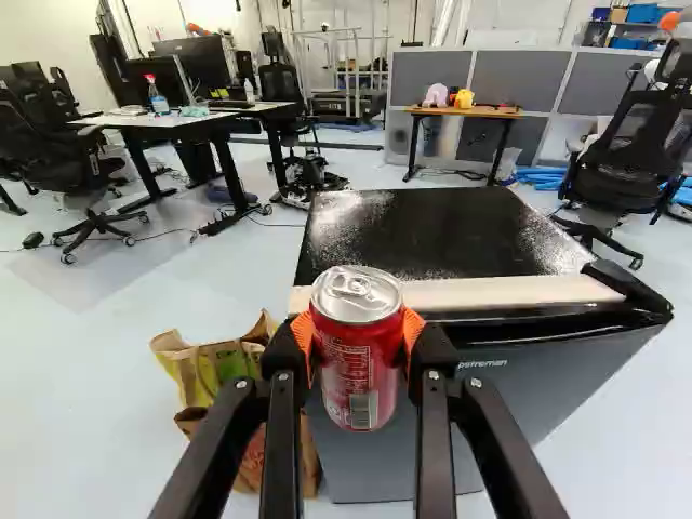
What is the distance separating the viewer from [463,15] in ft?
8.512

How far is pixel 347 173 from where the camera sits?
310.5 centimetres

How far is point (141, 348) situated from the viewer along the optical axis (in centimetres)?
122.5

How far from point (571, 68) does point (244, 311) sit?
3.398 m

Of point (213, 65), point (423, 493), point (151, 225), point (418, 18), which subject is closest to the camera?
point (423, 493)

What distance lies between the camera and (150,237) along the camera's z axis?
2058 mm

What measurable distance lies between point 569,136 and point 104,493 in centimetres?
403.6

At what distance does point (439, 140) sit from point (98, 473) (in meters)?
3.522

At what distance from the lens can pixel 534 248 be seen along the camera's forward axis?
16.53 inches

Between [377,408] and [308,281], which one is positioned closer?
[377,408]

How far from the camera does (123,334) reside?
4.242 ft

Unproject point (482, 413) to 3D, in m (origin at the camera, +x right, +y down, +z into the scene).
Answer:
(0.052, 0.060, 0.107)

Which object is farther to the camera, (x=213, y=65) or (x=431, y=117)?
(x=431, y=117)

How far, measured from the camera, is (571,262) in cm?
38.9

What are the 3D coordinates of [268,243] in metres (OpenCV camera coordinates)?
(-0.661, -0.198, 1.940)

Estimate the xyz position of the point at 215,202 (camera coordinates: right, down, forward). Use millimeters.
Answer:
(-1400, -670, 2558)

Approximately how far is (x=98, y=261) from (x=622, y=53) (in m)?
4.481

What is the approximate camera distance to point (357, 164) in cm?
337.4

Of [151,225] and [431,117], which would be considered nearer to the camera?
[151,225]

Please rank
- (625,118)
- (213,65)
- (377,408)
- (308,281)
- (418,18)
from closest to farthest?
1. (377,408)
2. (308,281)
3. (625,118)
4. (213,65)
5. (418,18)

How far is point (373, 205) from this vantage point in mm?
560

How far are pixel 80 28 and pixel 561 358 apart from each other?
721.8 centimetres

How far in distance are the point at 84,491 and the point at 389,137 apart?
3.656 meters
